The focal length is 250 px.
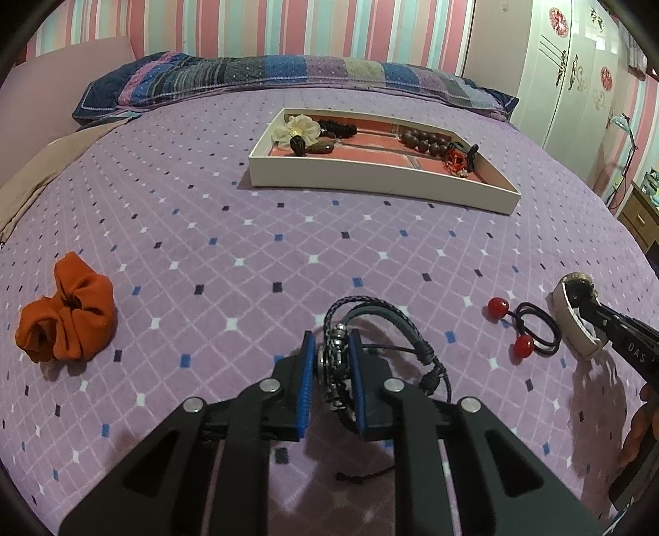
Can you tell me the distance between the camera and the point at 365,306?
0.432 feet

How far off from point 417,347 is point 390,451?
0.06 m

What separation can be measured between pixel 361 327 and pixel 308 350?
0.184 feet

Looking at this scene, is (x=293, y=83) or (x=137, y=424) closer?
(x=137, y=424)

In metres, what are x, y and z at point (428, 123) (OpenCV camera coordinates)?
(0.248, -0.366, 0.521)

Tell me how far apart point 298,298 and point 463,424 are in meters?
0.12

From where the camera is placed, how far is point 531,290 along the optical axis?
0.18 meters

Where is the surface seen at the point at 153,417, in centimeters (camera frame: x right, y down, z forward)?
(-9.3, 7.8, 9.3)

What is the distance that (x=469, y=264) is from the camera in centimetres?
19.2

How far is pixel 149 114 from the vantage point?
583 millimetres

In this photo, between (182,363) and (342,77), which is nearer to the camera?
(182,363)

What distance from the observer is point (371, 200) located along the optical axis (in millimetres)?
246

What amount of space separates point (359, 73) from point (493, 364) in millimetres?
1079

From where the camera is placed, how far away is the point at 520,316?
0.15 metres

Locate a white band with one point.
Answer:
(572, 318)

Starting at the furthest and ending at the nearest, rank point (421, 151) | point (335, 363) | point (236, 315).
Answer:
1. point (421, 151)
2. point (236, 315)
3. point (335, 363)

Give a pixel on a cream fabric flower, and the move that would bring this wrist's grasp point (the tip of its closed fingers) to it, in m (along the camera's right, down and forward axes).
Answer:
(296,129), offset (-0.048, -0.238, 0.193)

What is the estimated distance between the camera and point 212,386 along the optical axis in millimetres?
112

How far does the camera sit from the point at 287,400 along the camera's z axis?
0.07 metres
